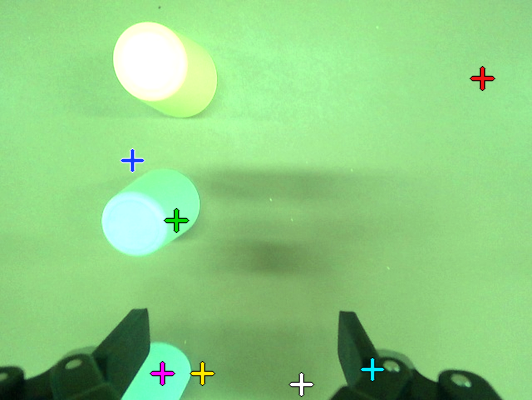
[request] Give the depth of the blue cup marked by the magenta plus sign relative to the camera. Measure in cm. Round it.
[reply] Somewhere near 35 centimeters.
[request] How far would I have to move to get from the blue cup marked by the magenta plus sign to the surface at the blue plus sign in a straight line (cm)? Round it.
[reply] Around 24 centimeters, point to point.
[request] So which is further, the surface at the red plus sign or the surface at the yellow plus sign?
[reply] I'd go with the surface at the yellow plus sign.
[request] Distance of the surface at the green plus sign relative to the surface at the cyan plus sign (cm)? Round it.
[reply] Somewhere around 22 centimeters.
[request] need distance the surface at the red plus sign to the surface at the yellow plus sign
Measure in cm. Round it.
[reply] 45 centimeters or so.
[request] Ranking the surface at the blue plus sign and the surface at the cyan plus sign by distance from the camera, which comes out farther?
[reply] The surface at the blue plus sign is deeper.
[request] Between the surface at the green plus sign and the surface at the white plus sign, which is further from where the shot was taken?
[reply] The surface at the white plus sign is more distant.
